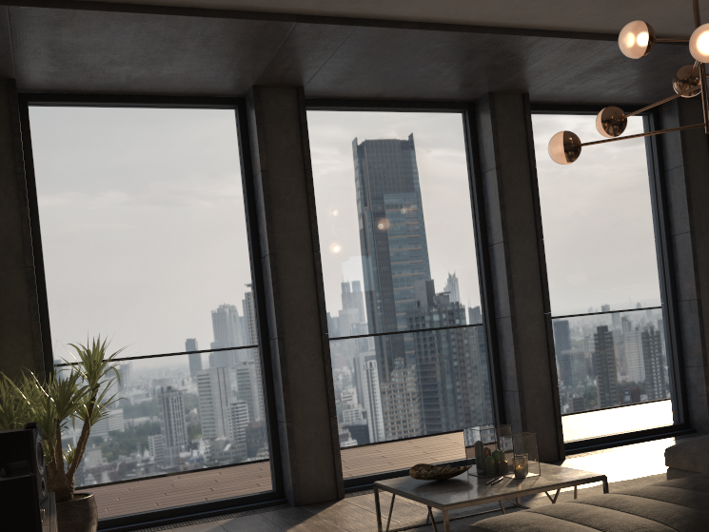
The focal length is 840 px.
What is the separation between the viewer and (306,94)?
648 centimetres

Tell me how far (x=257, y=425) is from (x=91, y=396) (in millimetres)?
1511

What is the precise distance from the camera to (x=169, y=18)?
487 centimetres

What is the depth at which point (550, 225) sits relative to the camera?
7.22 metres

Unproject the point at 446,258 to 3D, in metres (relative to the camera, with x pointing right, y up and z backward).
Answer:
(0.75, 0.06, -6.85)

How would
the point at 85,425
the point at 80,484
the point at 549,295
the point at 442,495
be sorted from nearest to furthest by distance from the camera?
the point at 442,495 → the point at 85,425 → the point at 80,484 → the point at 549,295

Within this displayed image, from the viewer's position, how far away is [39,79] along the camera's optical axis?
18.6 feet

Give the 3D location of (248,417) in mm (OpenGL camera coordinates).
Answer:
(-774, -1110, -6150)

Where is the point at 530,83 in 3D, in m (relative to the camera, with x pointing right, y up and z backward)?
(1.38, 1.43, -6.67)

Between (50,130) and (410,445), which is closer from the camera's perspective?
(50,130)

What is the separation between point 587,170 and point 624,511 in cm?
480

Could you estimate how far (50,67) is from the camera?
547cm

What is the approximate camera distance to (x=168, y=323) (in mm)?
6048

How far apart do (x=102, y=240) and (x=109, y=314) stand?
1.69ft

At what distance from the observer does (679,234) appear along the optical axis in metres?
7.49

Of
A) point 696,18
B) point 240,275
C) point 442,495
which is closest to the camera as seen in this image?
point 442,495

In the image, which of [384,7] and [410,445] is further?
[410,445]

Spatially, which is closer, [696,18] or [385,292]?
[696,18]

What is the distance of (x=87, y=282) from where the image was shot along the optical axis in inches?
232

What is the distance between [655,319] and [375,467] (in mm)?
2987

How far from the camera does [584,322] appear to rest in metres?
7.22

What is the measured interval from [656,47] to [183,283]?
12.4 ft

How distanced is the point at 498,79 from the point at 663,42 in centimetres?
122
